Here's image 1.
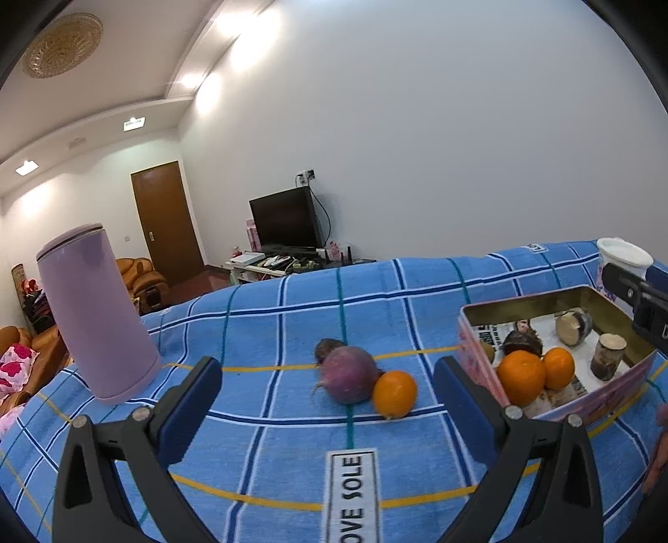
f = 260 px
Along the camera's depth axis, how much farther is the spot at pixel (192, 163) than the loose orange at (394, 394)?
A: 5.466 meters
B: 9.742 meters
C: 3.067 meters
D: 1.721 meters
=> C
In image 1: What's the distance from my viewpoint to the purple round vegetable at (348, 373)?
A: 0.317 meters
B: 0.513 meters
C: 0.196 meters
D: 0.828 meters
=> C
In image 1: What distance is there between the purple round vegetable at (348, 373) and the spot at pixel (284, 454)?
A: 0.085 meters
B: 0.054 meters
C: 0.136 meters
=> A
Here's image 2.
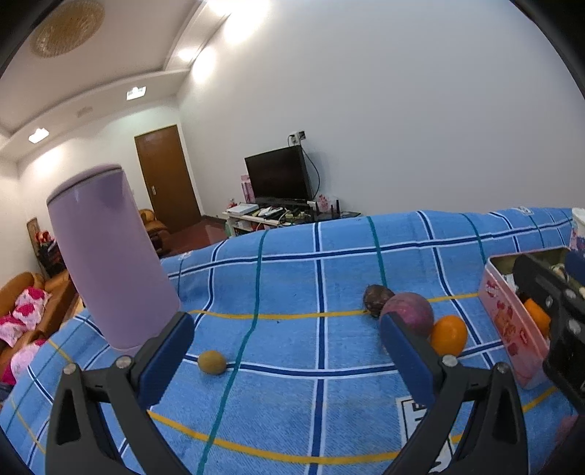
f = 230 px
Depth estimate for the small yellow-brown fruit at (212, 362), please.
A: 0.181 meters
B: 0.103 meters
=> A
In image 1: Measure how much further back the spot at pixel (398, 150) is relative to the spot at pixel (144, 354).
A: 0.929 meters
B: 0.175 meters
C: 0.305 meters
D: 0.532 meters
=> A
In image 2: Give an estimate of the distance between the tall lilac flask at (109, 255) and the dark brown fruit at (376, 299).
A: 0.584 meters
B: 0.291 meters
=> B
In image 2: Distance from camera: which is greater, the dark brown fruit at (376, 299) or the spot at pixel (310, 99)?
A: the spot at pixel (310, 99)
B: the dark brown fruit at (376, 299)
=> A
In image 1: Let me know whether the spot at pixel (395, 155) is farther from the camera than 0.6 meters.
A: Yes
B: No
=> A
